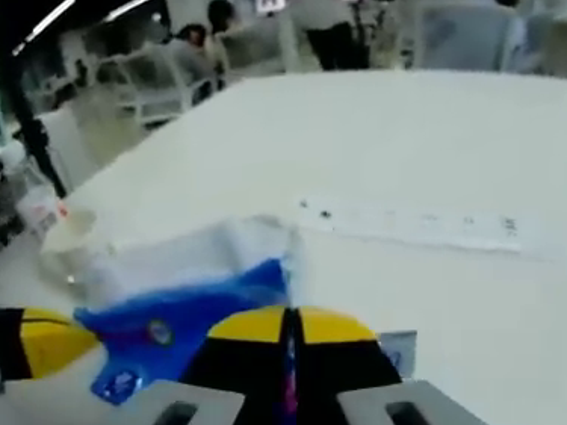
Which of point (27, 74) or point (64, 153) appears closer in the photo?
point (64, 153)

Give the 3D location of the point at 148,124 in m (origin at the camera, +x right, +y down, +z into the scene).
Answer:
(-0.944, -0.588, 2.034)

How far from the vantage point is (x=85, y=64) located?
4135 millimetres

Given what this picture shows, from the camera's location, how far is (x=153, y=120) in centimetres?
199.5

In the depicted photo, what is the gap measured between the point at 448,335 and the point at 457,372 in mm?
33

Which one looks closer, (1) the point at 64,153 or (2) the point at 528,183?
(2) the point at 528,183

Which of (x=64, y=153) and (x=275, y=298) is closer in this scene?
(x=275, y=298)

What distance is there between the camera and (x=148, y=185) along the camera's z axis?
49.3 cm

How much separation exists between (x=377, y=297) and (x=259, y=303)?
152mm

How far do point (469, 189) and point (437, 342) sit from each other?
0.197m

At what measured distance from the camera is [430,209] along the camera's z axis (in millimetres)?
316

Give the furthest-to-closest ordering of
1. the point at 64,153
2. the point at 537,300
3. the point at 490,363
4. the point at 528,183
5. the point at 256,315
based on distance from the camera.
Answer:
1. the point at 64,153
2. the point at 528,183
3. the point at 537,300
4. the point at 490,363
5. the point at 256,315

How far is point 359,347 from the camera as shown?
3.48 inches

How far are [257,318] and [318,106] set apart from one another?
0.579 m

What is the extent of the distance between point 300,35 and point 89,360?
2.803 meters

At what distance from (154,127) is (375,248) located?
2.091 meters

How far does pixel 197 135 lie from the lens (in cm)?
63.2

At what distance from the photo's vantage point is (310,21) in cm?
228.2

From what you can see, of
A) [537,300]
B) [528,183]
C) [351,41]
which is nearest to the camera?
[537,300]

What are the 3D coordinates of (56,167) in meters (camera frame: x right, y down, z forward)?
(-0.544, -0.088, 0.623)

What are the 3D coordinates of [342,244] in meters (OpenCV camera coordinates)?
(0.057, 0.032, 0.308)

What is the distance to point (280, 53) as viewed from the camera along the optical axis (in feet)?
6.259

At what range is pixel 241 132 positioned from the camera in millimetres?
594
